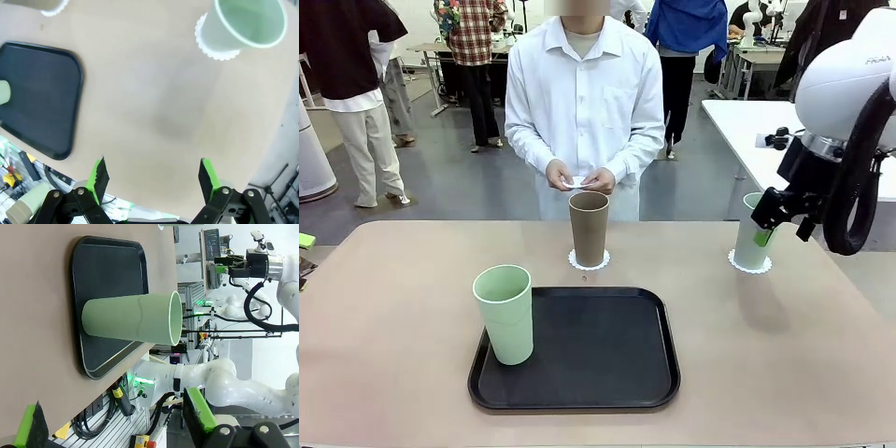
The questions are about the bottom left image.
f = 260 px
Input: wondering how long the tray cup at (133,318) is
Report lengths in inches. Leave out the unit.
Output: 7
Input: 5.2 inches wide hole, the tray cup at (133,318) pass or not
Write 1 for yes and 0 for no.
Output: 1
Input: Distance of the tray cup at (133,318) from the lens in inches? Leave out the unit.
Output: 16
